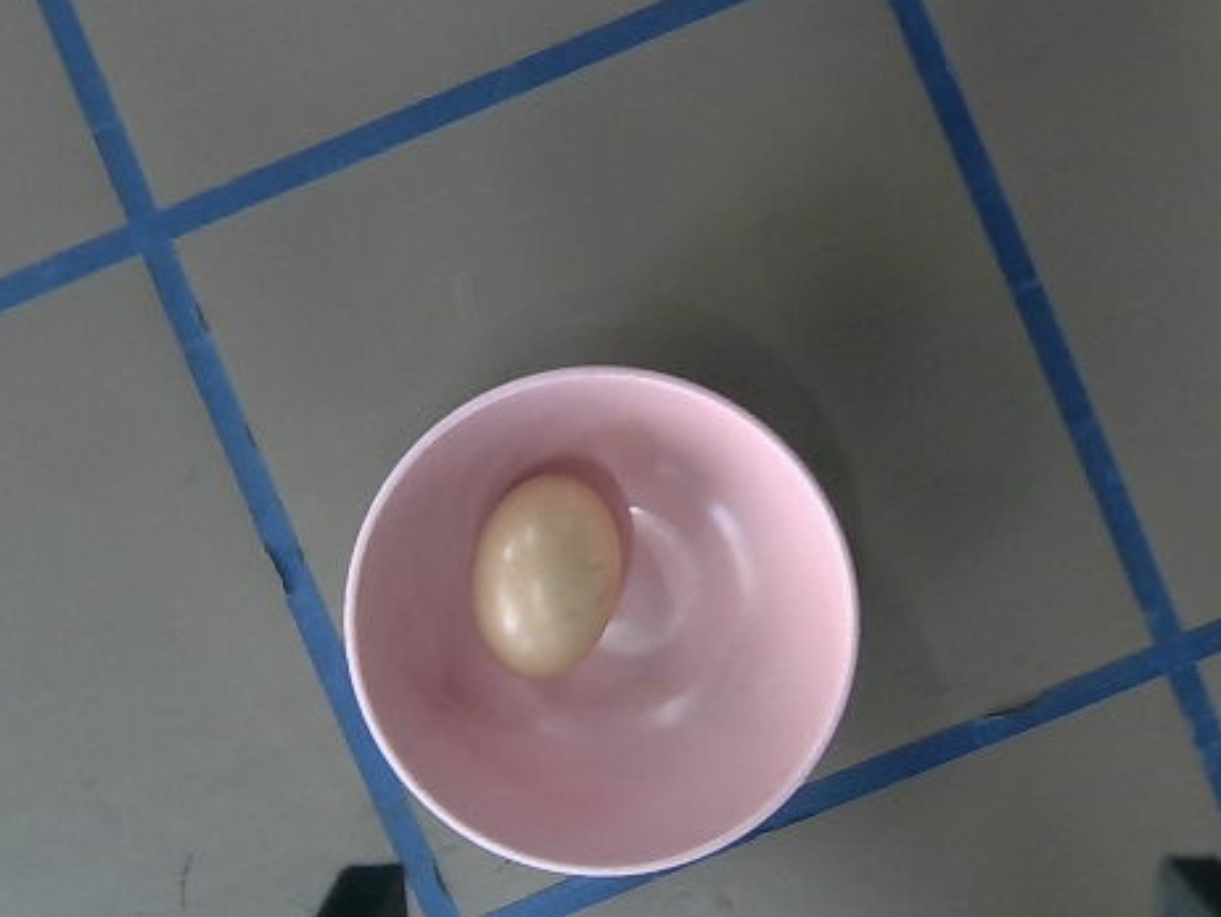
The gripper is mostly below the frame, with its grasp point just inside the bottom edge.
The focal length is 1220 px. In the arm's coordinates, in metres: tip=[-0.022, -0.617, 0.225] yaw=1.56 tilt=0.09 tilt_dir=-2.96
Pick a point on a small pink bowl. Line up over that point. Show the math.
Small pink bowl: at (725, 725)
Spot straight below the gripper: (733, 635)
Gap right in the picture: about -0.003 m
Gap up in the picture: about -0.024 m
Picture right, in the arm's axes = (cos(yaw), sin(yaw)) = (cos(1.56), sin(1.56)) = (0.011, 1.000)
Picture up, in the arm's axes = (-sin(yaw), cos(yaw)) = (-1.000, 0.011)
Move = gap right * picture right + gap up * picture up = -0.003 * (0.011, 1.000) + (-0.024) * (-1.000, 0.011) = (0.024, -0.003) m
New position = tip + move = (-0.022, -0.617) + (0.024, -0.003) = (0.002, -0.620) m
Length of the move = sqrt(0.024^2 + (-0.003)^2) = 0.024 m
Already lined up (within 0.02 m)? 0.024 >= 0.02, so no
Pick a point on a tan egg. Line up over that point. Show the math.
Tan egg: at (551, 572)
Spot straight below the gripper: (733, 635)
Gap right in the picture: about -0.052 m
Gap up in the picture: about 0.020 m
Picture right, in the arm's axes = (cos(yaw), sin(yaw)) = (cos(1.56), sin(1.56)) = (0.011, 1.000)
Picture up, in the arm's axes = (-sin(yaw), cos(yaw)) = (-1.000, 0.011)
Move = gap right * picture right + gap up * picture up = -0.052 * (0.011, 1.000) + 0.020 * (-1.000, 0.011) = (-0.021, -0.052) m
New position = tip + move = (-0.022, -0.617) + (-0.021, -0.052) = (-0.043, -0.669) m
Length of the move = sqrt((-0.021)^2 + (-0.052)^2) = 0.056 m
Already lined up (within 0.02 m)? 0.056 >= 0.02, so no
